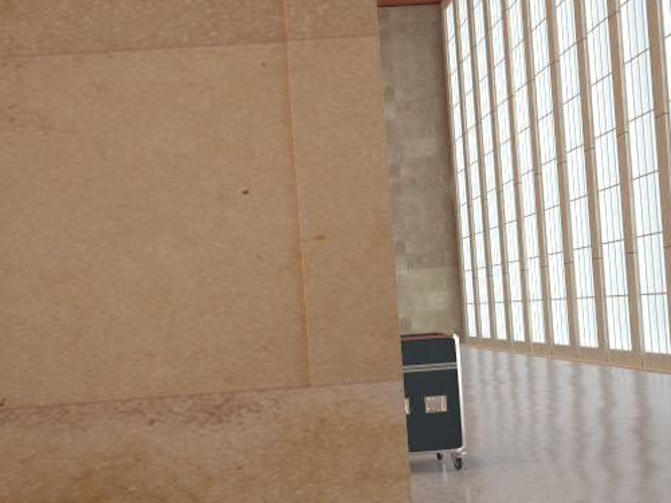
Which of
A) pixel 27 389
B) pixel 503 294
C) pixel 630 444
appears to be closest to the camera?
pixel 27 389

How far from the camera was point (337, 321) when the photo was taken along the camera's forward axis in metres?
7.06

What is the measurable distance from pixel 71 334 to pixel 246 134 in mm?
1571

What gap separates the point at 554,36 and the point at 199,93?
36.1m

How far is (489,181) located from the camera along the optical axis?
53.8 m

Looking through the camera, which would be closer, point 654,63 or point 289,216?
point 289,216

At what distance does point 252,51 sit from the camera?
714 centimetres

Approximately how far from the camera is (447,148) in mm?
62062

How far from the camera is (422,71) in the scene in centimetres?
6218

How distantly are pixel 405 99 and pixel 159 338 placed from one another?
5585 cm

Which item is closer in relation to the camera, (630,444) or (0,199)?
(0,199)

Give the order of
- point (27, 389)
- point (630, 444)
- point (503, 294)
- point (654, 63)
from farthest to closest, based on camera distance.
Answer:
point (503, 294) > point (654, 63) > point (630, 444) > point (27, 389)

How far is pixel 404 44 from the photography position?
204 ft

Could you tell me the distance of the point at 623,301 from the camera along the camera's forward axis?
119 feet

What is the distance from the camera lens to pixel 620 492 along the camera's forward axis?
36.2 feet

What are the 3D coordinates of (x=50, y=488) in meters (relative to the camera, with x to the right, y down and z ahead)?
(-1.67, 1.39, 6.87)

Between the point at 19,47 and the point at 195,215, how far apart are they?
1.42 m

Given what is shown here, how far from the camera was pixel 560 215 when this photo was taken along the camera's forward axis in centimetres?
4212

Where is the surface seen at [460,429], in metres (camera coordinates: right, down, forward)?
(1.41, 2.01, 13.28)

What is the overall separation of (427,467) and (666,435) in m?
3.48

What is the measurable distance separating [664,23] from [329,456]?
27.1 metres

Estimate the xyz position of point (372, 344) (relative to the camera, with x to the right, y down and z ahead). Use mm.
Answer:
(220, 554, 7073)

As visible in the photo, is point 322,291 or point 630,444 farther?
point 630,444
